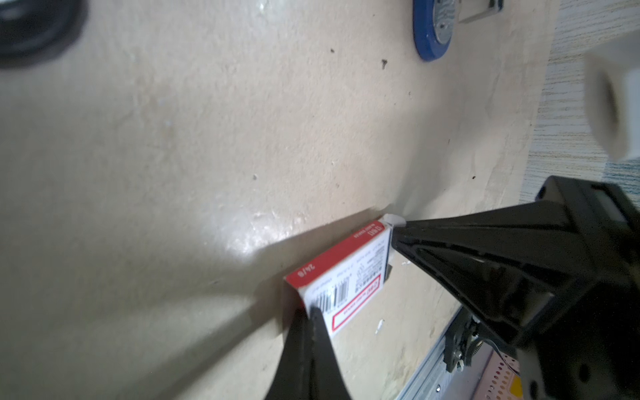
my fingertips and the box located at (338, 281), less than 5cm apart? yes
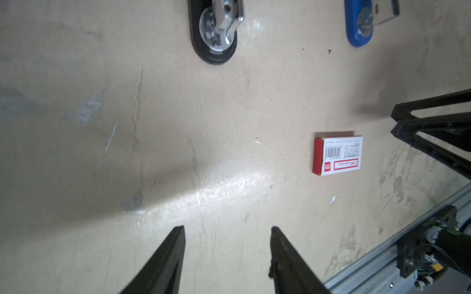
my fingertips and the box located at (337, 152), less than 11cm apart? no
